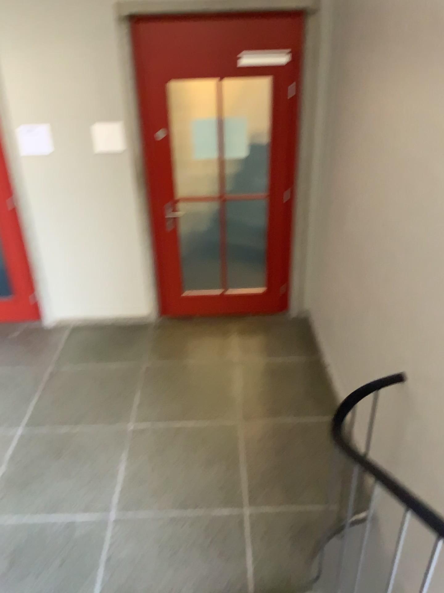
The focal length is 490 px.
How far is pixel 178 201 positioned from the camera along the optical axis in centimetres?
399

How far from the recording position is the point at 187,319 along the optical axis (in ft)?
14.6

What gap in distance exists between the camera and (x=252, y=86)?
11.8ft

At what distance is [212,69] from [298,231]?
4.66ft

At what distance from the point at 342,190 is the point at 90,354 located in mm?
2355

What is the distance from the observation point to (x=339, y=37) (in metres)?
3.04

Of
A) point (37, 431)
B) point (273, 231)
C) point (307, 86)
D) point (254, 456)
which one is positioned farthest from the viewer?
point (273, 231)

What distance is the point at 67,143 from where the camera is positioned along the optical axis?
3.67 metres

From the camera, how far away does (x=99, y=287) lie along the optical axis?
4.25 m

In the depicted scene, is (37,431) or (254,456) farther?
(37,431)

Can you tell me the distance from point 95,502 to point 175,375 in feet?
3.92

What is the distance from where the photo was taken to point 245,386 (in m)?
3.59

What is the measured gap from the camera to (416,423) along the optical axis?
6.68 feet

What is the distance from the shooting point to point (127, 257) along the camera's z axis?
4141 millimetres

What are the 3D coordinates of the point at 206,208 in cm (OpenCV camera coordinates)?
(-14, -71, 402)

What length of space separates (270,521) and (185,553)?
18.7 inches

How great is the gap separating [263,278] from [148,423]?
1681 mm

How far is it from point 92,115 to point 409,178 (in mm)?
2474

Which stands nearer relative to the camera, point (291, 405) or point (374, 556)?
point (374, 556)

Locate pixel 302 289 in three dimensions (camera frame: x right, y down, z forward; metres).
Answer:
(0.69, -0.04, 4.22)

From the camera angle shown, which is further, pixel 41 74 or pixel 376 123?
pixel 41 74

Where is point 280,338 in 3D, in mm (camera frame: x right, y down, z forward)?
(485, 370, 4188)

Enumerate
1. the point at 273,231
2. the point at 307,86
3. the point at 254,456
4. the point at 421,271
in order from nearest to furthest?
the point at 421,271 < the point at 254,456 < the point at 307,86 < the point at 273,231
